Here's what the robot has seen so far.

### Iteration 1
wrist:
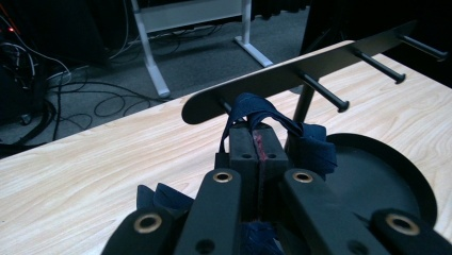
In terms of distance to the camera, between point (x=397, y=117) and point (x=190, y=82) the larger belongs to point (x=190, y=82).
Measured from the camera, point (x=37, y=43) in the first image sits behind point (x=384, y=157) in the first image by 1104 millimeters.
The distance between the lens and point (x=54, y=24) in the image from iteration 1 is 1311 millimeters.

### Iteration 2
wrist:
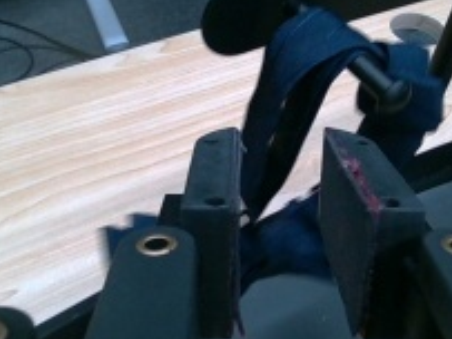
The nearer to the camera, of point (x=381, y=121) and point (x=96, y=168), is point (x=381, y=121).
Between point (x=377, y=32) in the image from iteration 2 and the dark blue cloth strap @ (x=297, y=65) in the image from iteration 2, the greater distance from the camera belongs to point (x=377, y=32) in the image from iteration 2.
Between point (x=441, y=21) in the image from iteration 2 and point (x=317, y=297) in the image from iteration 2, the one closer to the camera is point (x=317, y=297) in the image from iteration 2.
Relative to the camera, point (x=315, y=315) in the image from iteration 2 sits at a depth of 265 millimeters.
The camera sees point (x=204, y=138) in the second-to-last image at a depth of 365 millimeters.
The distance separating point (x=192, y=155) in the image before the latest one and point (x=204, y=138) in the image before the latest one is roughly 36 millimeters.
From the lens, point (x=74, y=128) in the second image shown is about 349 millimeters away.
